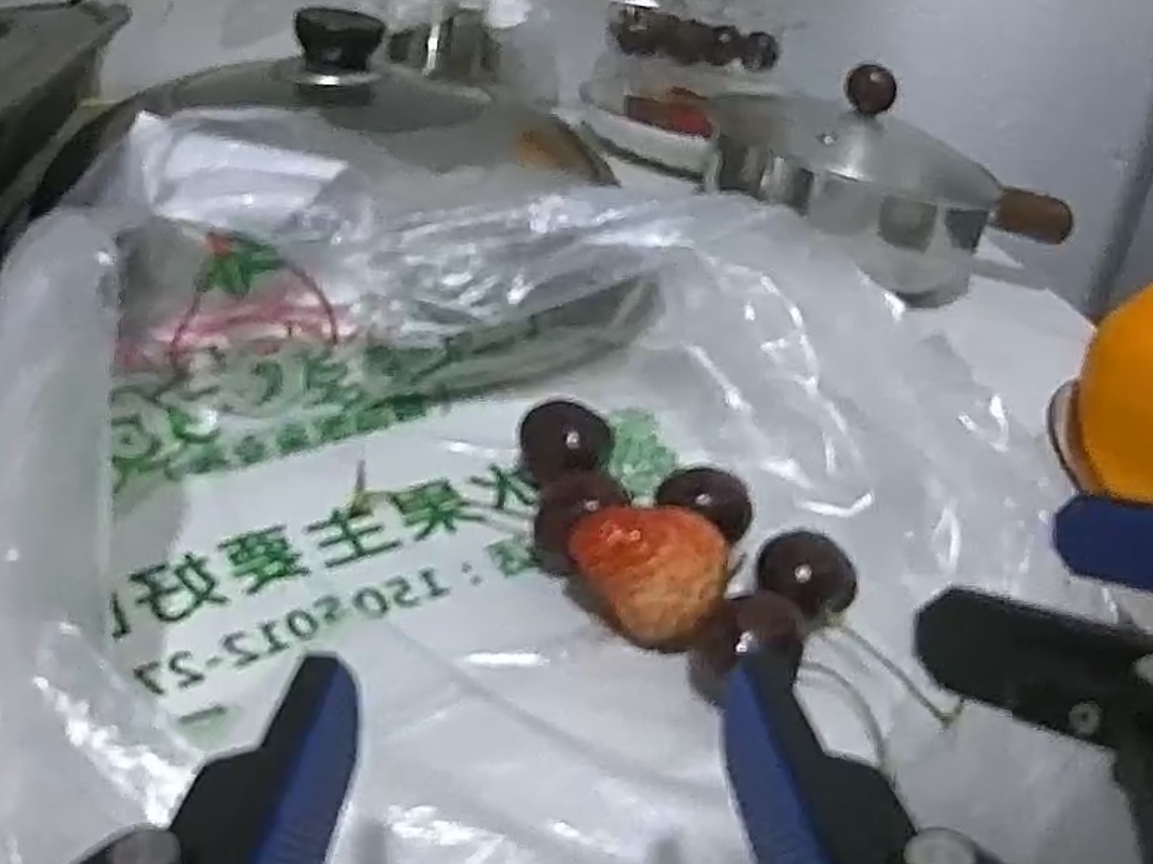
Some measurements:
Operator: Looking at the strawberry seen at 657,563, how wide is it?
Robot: About 33 millimeters
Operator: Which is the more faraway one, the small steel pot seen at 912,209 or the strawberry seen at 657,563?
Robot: The small steel pot
